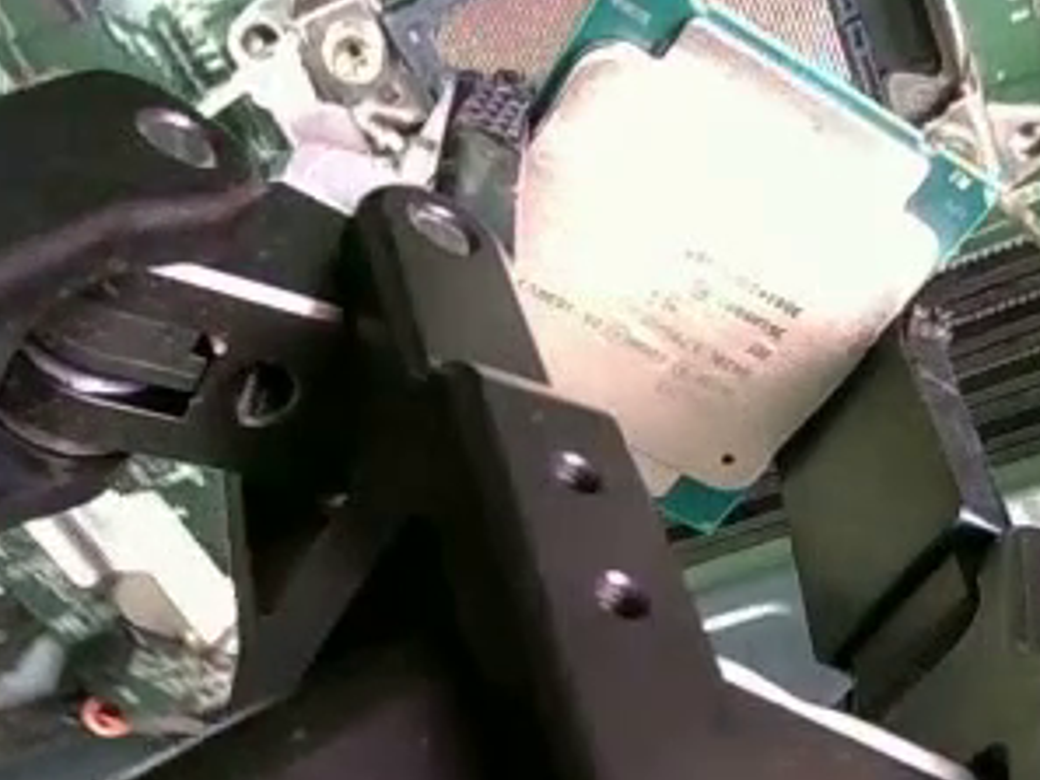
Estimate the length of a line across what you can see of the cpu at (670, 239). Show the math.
Real span ≈ 4.4 cm
Endpoints: (527, 143), (852, 362)
Apparent span = √((852 − 527)² + (362 − 143)²) = 392 px
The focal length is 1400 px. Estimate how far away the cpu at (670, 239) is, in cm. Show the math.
Depth = focal length × real span / apparent span = 1400 × 4.4 / 392 = 15.7 cm
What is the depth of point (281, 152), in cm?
20.0
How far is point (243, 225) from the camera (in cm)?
10.8
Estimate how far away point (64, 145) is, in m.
0.10
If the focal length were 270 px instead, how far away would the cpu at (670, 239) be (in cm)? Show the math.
Depth = focal length × real span / apparent span = 270 × 4.4 / 392 = 3.0 cm
